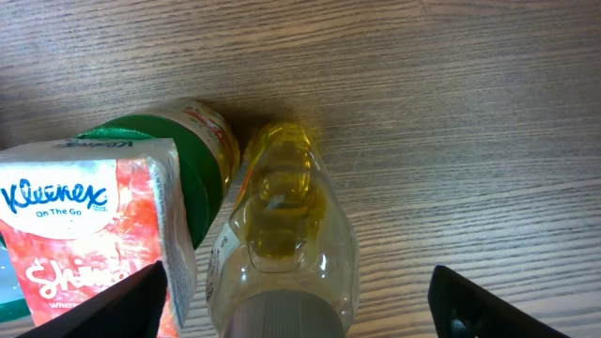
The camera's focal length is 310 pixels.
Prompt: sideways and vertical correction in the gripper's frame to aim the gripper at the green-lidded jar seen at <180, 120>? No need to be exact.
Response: 0.05 m to the left, 0.03 m up

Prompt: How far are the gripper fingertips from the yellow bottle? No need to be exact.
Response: ~0.01 m

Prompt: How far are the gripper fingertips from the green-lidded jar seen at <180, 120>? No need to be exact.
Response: ~0.09 m

